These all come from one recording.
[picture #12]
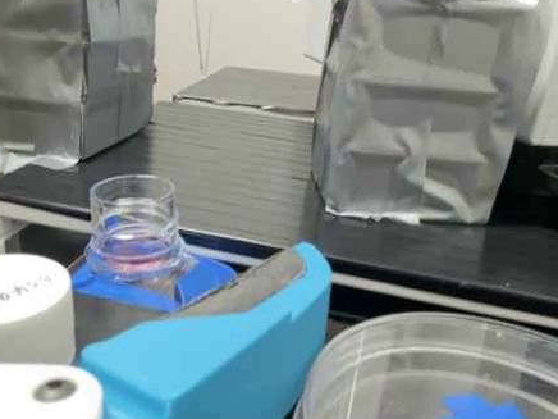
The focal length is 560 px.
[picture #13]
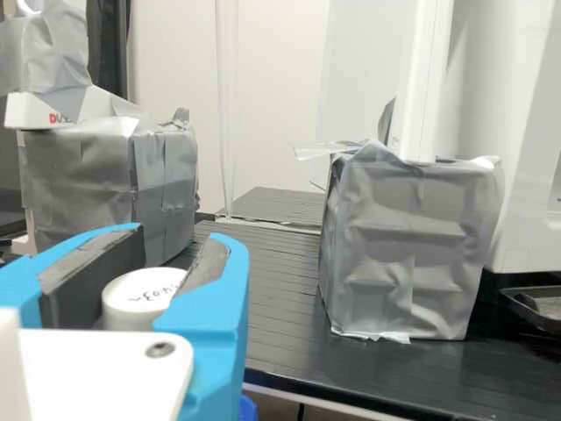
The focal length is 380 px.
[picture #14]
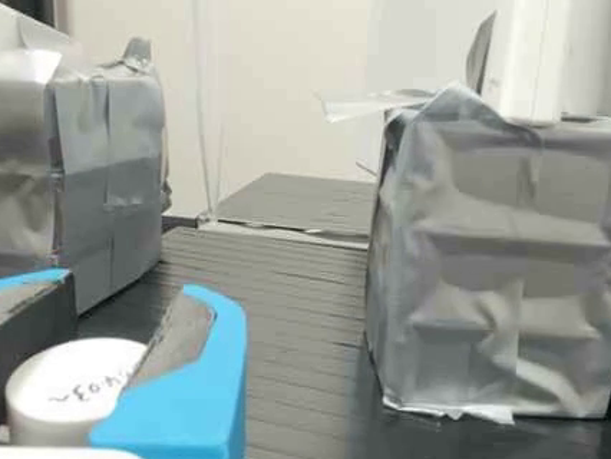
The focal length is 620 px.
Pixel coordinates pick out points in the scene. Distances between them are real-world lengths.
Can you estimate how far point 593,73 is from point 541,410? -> 151 millimeters
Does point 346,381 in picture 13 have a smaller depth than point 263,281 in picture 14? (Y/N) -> Y
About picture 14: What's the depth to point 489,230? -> 227 millimeters
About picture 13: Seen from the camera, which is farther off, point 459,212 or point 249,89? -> point 249,89
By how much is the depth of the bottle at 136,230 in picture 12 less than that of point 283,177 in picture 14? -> 501 millimeters
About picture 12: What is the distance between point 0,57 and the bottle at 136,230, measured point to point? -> 183 millimeters
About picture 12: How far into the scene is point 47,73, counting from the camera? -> 321 millimeters
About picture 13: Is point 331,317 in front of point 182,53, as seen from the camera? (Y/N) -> Y
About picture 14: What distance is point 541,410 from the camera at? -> 243 millimeters
